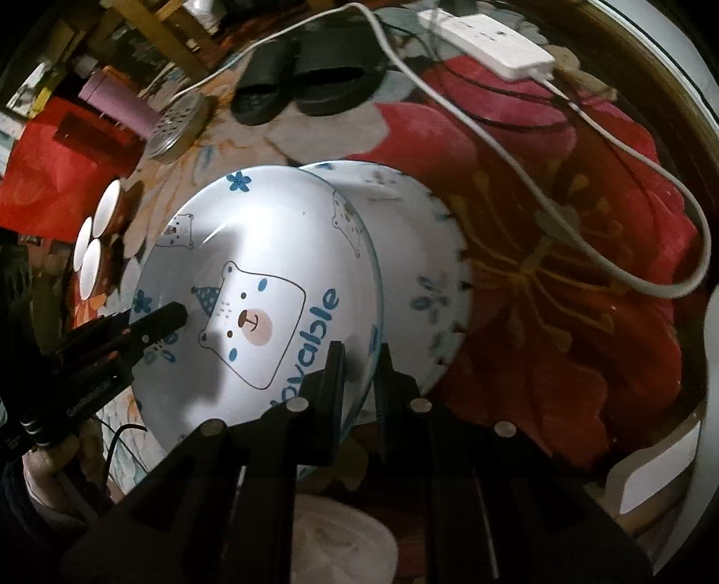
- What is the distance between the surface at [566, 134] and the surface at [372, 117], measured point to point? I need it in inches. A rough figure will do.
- Approximately 8 inches.
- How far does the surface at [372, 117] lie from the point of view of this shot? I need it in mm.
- Approximately 245 millimetres.
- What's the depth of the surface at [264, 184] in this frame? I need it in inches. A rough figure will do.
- Approximately 6 inches.
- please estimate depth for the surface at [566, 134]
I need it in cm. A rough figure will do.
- Approximately 18 centimetres.
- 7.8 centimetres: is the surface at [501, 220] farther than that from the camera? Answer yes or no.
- Yes.
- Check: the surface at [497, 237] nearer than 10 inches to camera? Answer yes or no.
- Yes.
